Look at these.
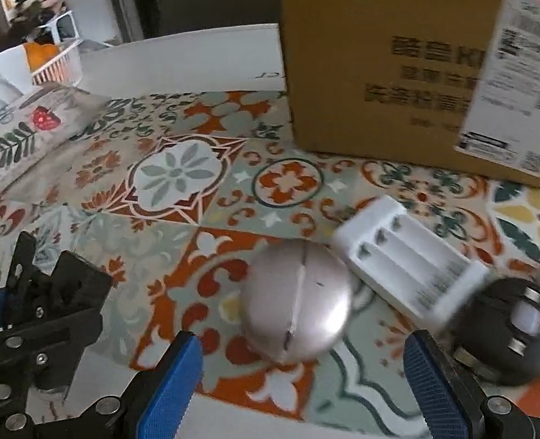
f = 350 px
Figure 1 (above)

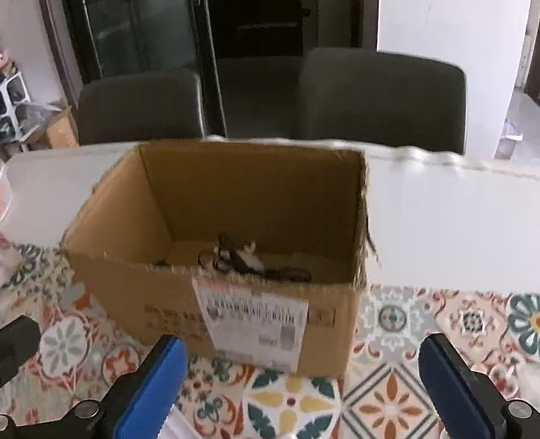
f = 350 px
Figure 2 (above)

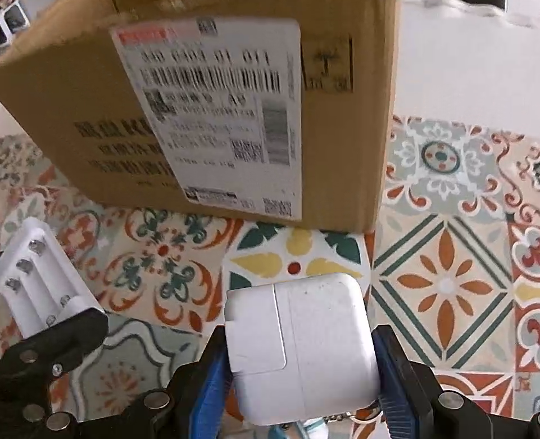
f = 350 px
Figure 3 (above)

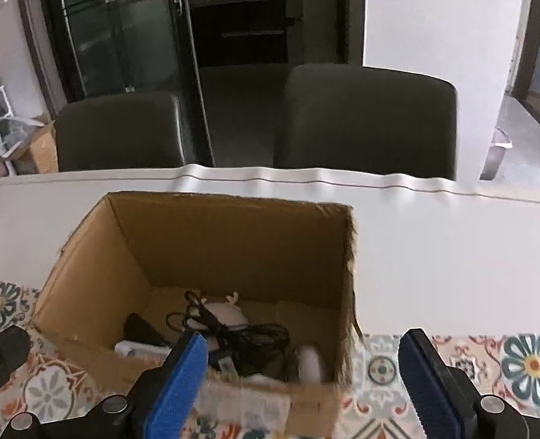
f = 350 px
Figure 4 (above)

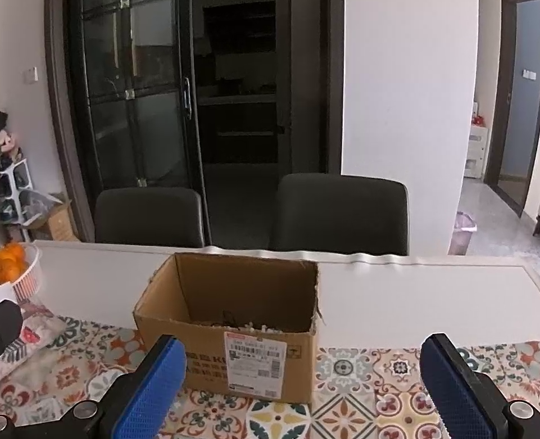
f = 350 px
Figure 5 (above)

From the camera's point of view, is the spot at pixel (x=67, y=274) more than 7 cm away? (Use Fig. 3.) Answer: Yes.
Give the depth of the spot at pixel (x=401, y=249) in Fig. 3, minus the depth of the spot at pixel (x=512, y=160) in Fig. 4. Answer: -167.8 cm.
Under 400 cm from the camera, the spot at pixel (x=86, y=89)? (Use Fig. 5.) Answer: Yes.
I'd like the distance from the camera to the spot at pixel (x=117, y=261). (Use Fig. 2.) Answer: 22.4 cm.
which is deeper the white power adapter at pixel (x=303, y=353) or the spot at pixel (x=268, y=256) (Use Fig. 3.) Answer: The spot at pixel (x=268, y=256).
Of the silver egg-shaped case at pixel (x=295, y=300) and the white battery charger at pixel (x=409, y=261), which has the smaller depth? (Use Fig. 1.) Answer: The silver egg-shaped case.
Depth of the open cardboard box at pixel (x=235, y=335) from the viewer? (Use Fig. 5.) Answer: 38.9 cm.
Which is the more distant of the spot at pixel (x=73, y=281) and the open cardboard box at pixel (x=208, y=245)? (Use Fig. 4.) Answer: The open cardboard box at pixel (x=208, y=245).
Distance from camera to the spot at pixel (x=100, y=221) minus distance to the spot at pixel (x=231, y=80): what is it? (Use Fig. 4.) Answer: -268.6 cm.
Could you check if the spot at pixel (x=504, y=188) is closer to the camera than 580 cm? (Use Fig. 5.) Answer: Yes.
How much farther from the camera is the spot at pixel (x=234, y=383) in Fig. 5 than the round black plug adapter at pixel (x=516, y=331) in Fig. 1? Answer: 32.6 cm.
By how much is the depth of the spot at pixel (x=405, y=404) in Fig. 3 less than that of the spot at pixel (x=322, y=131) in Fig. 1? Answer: 17.2 cm.
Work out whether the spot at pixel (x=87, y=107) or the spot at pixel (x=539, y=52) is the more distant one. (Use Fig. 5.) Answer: The spot at pixel (x=539, y=52).
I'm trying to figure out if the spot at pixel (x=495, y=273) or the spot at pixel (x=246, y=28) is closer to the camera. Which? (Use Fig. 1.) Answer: The spot at pixel (x=495, y=273).
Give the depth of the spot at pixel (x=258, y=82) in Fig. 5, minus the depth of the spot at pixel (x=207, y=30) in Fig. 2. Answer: 199.2 cm.
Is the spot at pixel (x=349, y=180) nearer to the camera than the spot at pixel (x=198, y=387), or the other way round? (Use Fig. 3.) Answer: The spot at pixel (x=198, y=387).
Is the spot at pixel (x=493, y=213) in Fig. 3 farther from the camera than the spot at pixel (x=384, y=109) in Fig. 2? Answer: No.
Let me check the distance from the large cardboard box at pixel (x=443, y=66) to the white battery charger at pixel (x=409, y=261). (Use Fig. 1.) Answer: 11.6 cm.
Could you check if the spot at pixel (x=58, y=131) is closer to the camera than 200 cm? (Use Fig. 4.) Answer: Yes.
